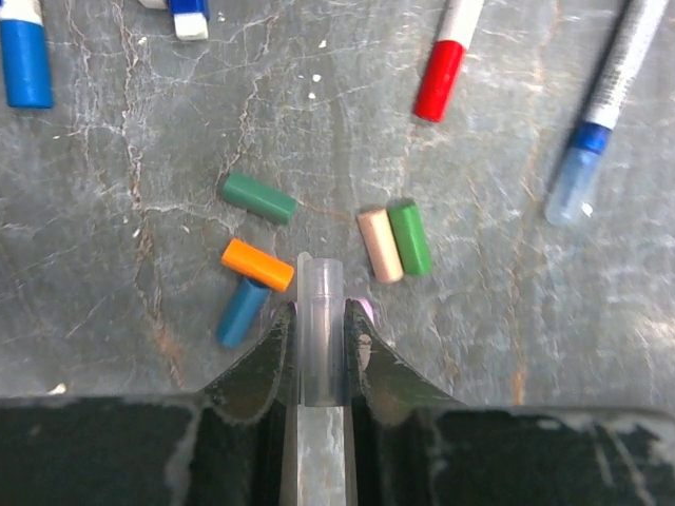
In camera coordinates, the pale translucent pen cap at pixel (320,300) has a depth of 137 mm.
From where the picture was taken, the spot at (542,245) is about 207 mm away.
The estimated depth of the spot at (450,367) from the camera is 216 mm.
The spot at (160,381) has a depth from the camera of 211 mm.
